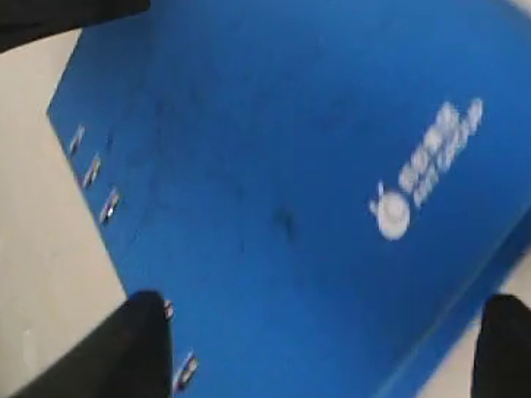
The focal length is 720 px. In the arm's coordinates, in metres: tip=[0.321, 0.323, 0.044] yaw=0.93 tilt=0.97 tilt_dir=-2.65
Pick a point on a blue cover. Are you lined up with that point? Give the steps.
Blue cover: pixel (335, 132)
Spot straight below the gripper: (453, 318)
Gap right in the image ~ -0.036 m
Gap up in the image ~ 0.037 m
Image right, in the arm's axes = (cos(yaw), sin(yaw)) = (cos(0.93), sin(0.93)) = (0.598, 0.802)
Image up, in the arm's axes = (-sin(yaw), cos(yaw)) = (-0.802, 0.598)
Move = gap right * image right + gap up * image up = -0.036 * (0.598, 0.802) + 0.037 * (-0.802, 0.598) = (-0.051, -0.007) m
Goal = tip + move = (0.321, 0.323) + (-0.051, -0.007) = (0.270, 0.316) m
Distance to move = sqrt((-0.051)**2 + (-0.007)**2) = 0.051 m
Lined up (within 0.02 m)? 0.051 >= 0.02, so no
